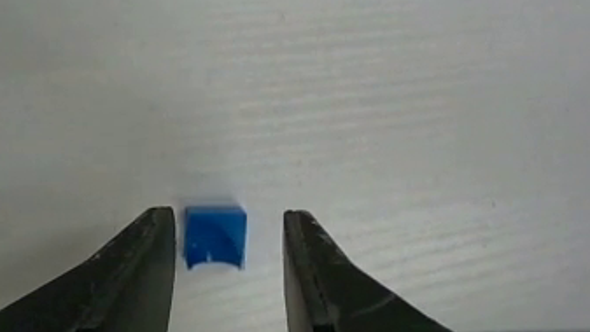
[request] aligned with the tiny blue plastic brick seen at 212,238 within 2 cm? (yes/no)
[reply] No
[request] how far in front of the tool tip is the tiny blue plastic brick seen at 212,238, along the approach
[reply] 0.7 in
